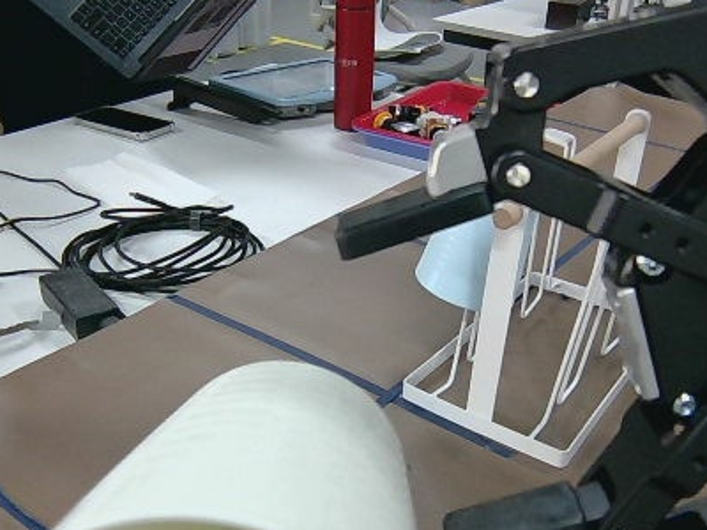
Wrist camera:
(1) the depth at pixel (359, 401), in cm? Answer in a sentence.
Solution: Pixel (359, 401) lies at roughly 18.6 centimetres from the camera.
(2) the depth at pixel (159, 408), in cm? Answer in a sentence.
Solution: Pixel (159, 408) lies at roughly 58.9 centimetres from the camera.
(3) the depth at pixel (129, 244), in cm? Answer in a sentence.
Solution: Pixel (129, 244) lies at roughly 98.2 centimetres from the camera.
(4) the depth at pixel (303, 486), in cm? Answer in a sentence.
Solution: Pixel (303, 486) lies at roughly 12.9 centimetres from the camera.
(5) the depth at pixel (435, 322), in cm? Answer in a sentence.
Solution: Pixel (435, 322) lies at roughly 71.1 centimetres from the camera.
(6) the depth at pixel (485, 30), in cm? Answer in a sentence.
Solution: Pixel (485, 30) lies at roughly 207.6 centimetres from the camera.
